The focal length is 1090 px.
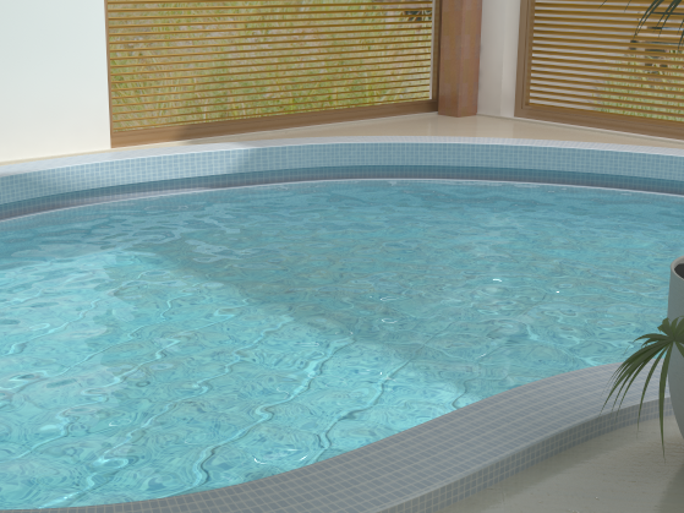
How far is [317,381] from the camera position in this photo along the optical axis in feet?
16.2

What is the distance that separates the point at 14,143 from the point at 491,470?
6401mm

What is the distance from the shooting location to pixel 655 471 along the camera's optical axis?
3.53 m

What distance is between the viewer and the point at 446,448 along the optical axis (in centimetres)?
348

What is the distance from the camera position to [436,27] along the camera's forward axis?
39.1 feet

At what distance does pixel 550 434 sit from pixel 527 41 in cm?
844

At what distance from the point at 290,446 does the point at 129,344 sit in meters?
1.44

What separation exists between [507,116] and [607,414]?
8185mm

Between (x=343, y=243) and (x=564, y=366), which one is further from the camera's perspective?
(x=343, y=243)

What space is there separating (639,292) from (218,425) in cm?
300

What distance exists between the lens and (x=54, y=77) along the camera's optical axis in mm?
8862

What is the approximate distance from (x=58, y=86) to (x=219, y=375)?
471 centimetres

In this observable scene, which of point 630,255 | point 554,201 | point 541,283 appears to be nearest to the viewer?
point 541,283

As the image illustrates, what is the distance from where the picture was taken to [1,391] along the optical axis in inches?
187

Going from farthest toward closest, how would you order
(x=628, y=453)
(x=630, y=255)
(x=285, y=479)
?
(x=630, y=255) → (x=628, y=453) → (x=285, y=479)

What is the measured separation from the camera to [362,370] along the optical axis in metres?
5.08

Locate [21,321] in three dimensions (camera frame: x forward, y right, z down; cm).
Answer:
(569, -170, 34)

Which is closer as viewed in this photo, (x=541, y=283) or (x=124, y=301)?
(x=124, y=301)

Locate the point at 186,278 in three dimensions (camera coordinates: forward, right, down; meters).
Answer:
(6.52, -0.94, 0.13)

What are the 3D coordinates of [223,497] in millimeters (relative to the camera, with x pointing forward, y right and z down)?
(3131, -345, 700)

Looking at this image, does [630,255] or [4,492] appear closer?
[4,492]

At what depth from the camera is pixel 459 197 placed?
29.2ft

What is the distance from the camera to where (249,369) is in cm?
507
